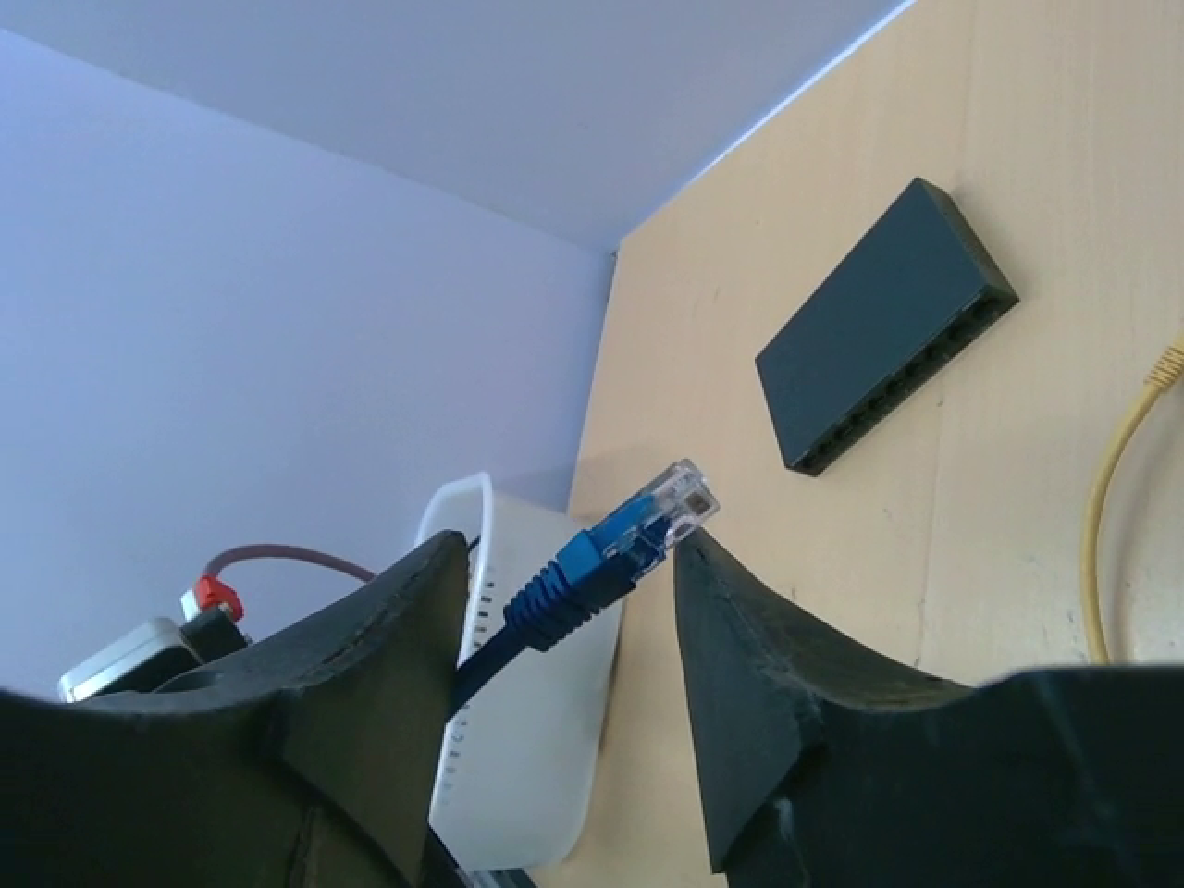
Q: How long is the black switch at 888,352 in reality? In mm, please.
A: Probably 157 millimetres.
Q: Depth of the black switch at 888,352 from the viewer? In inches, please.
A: Close to 15.7 inches.
